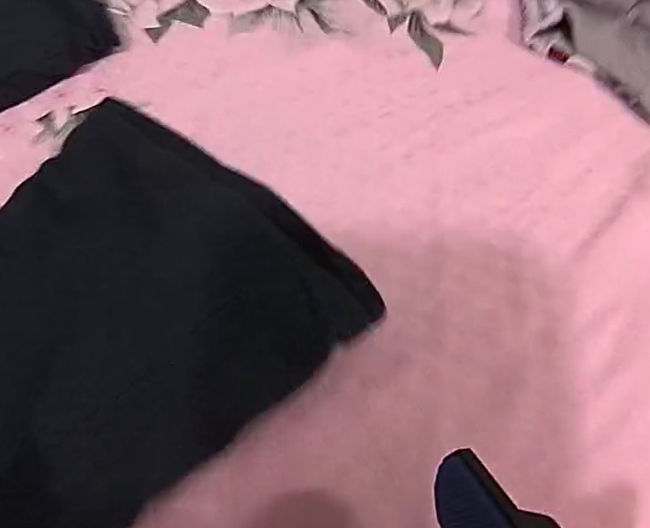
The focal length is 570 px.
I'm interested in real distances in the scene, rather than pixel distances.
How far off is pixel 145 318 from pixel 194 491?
0.153 feet

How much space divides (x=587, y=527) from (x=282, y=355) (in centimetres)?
9.7

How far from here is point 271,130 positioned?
0.207 meters

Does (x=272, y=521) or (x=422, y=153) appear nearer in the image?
(x=272, y=521)

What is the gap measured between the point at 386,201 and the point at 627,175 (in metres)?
0.110

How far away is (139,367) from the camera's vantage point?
13.1cm

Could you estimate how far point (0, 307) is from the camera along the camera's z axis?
0.145 metres

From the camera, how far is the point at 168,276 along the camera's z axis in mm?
143

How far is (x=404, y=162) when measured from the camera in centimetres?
20.1

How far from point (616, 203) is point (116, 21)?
9.36 inches

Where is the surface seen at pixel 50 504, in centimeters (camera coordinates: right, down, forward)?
(-6.4, 5.8, 11.6)

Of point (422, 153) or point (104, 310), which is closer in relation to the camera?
point (104, 310)

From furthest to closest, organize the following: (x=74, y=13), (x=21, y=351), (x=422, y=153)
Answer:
(x=74, y=13) > (x=422, y=153) > (x=21, y=351)

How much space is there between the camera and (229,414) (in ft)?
0.424

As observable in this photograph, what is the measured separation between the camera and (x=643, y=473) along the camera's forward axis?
0.455ft

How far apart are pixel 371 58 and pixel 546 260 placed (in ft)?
0.375

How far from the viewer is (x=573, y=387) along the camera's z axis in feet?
0.505

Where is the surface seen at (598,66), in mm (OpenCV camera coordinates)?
(139, -96, 244)

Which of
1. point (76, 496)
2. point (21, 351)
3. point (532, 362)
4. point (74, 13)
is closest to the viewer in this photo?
point (76, 496)

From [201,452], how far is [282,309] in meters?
0.040

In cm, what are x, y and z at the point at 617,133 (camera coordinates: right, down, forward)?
(13.4, -5.8, 22.6)

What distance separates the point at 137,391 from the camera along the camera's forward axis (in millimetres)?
128

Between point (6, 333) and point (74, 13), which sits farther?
point (74, 13)
